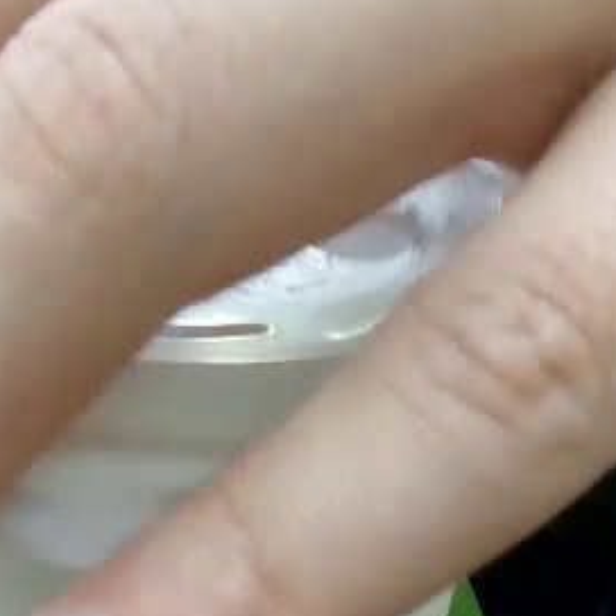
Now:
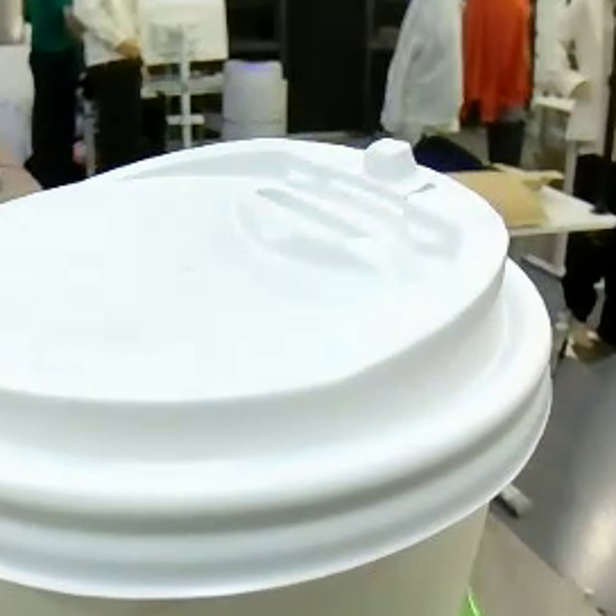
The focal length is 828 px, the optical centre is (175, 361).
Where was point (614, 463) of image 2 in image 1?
hidden
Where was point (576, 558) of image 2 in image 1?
hidden
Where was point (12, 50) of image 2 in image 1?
out of view
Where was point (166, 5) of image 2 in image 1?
out of view
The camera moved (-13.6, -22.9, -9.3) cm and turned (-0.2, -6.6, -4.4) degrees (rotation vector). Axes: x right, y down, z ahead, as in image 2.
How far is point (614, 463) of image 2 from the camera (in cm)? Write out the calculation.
Same point in image 1: hidden, so can't triangulate
Depth by eye ≈ 241.6 cm
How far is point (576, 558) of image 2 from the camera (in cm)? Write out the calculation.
Same point in image 1: hidden, so can't triangulate
Depth by eye ≈ 203.4 cm
